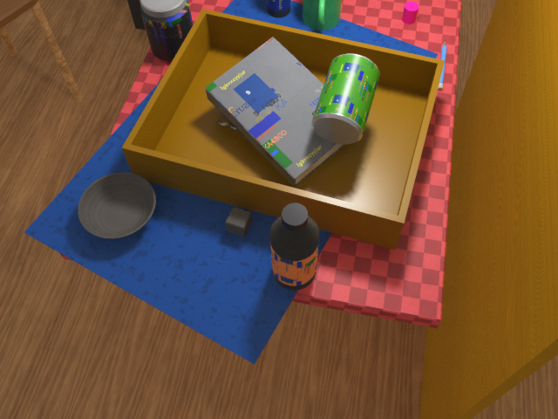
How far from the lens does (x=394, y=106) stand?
0.923 meters

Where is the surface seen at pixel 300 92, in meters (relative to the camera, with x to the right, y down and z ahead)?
(0.032, -0.177, 0.864)

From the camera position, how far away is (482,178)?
1231mm

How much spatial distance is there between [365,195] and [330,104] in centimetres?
14.7

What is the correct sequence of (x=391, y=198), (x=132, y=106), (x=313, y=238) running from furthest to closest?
(x=132, y=106), (x=391, y=198), (x=313, y=238)

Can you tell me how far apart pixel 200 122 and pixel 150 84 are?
126 mm

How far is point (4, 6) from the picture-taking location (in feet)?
5.482

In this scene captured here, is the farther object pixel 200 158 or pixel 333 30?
pixel 333 30

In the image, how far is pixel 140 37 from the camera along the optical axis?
2.253m

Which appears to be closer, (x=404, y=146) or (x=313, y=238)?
(x=313, y=238)

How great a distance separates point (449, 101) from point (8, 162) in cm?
157.5

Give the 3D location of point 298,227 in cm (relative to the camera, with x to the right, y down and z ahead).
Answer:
(2.2, 2.0, 64.9)

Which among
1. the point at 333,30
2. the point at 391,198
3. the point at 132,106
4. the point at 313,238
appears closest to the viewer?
the point at 313,238

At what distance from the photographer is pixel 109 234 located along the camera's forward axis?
803mm

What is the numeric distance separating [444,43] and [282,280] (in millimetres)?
532

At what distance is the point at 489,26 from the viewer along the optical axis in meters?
1.437

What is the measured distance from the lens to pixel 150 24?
3.010ft

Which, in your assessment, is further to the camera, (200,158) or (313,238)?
(200,158)

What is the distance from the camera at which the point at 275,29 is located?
3.014 ft

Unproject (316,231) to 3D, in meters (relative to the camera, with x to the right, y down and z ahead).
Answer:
(0.044, 0.027, 0.683)

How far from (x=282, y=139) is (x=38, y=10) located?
1264 mm

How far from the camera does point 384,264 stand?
0.783 m

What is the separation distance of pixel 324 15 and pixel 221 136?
29.5cm
